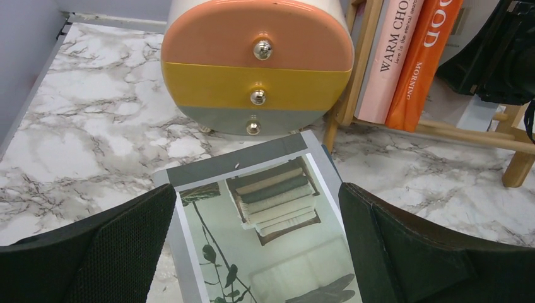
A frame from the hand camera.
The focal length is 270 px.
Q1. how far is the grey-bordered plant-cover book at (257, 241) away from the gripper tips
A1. Around 3.4 inches to the grey-bordered plant-cover book at (257, 241).

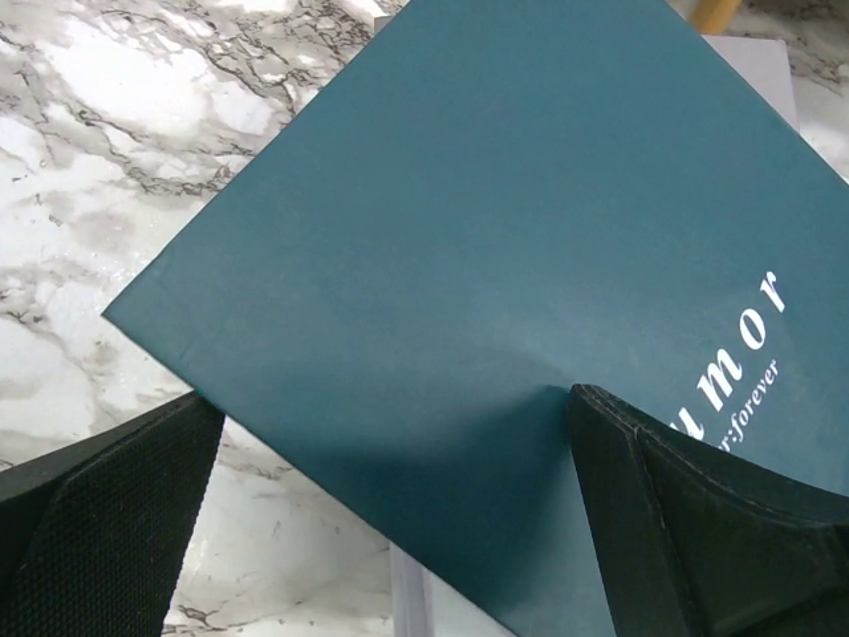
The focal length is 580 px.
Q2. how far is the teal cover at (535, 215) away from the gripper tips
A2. Around 2.4 inches to the teal cover at (535, 215).

